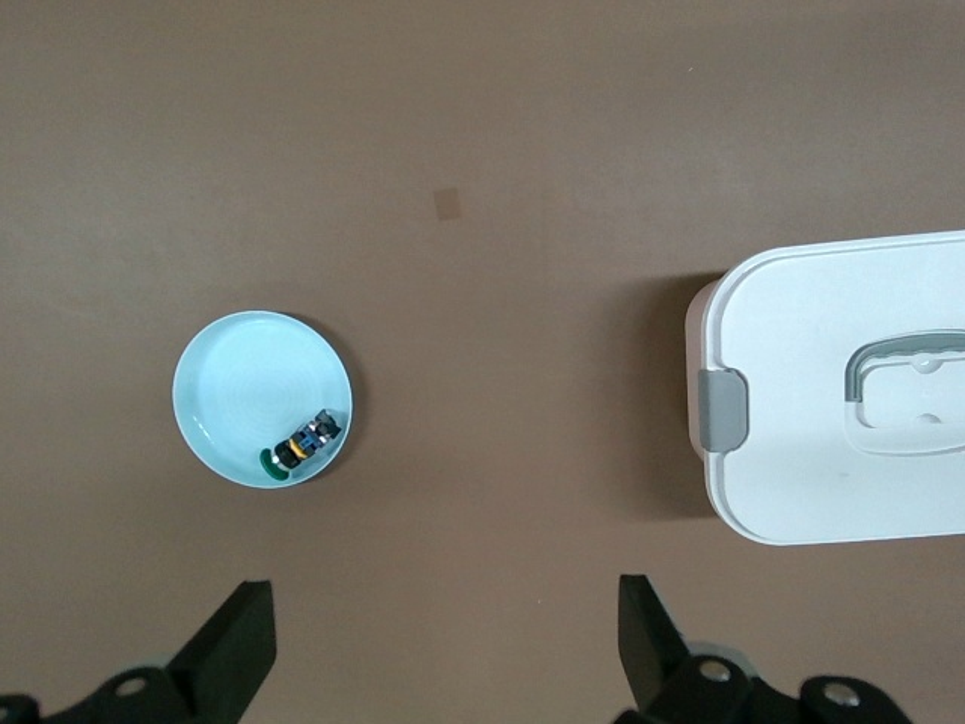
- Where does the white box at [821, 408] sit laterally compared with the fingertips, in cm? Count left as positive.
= -26.3
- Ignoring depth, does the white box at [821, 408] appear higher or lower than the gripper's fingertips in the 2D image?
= higher
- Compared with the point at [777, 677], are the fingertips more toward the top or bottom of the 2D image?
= top
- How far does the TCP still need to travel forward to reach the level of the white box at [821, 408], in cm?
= 27.9
